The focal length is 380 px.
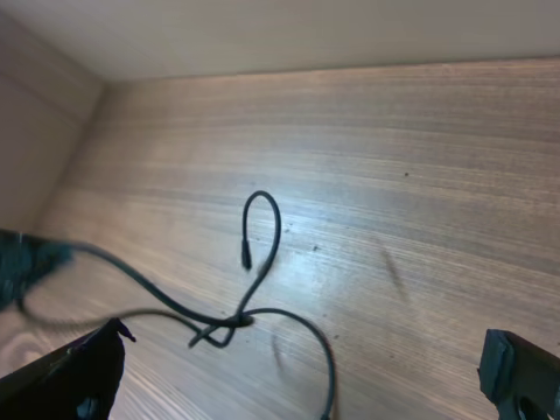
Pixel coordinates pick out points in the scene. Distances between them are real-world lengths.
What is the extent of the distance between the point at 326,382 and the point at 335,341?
44 mm

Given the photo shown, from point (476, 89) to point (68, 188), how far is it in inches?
34.01

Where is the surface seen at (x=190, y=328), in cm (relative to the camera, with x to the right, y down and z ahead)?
(-12.4, 16.6, 54.1)

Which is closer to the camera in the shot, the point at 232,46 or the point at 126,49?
the point at 232,46

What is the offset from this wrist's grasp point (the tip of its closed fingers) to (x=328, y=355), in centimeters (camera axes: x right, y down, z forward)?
(4.7, 12.6, 32.0)

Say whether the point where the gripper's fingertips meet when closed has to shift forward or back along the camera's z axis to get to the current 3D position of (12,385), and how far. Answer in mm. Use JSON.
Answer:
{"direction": "back", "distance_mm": 28}

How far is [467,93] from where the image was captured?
1.399 feet

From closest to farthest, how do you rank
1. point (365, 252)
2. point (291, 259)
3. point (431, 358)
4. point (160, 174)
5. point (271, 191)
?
1. point (431, 358)
2. point (365, 252)
3. point (291, 259)
4. point (271, 191)
5. point (160, 174)

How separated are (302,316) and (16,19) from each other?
85.5 centimetres

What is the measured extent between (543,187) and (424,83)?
194mm

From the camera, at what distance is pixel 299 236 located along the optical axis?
0.49 m

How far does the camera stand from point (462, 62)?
1.455 feet

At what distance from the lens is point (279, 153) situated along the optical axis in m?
0.56

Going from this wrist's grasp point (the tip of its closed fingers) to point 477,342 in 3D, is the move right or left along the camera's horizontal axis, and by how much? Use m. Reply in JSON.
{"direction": "right", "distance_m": 0.177}

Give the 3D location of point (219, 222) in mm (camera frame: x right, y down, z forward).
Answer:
(-90, 19, 583)

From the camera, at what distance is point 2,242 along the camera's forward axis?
25.7 centimetres

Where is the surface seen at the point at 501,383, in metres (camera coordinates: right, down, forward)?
(0.052, 0.041, 0.085)

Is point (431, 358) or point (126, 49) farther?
point (126, 49)

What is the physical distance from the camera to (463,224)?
1.247 feet

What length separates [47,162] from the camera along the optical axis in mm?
912

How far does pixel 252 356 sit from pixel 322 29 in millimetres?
428

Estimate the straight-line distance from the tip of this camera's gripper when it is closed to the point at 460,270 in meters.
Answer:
0.32

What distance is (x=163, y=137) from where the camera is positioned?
0.75 metres

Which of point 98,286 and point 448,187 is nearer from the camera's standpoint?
point 448,187

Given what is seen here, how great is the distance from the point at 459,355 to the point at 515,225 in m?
0.14

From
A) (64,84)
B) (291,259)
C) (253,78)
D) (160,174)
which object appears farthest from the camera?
(64,84)

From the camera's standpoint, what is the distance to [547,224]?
1.105 ft
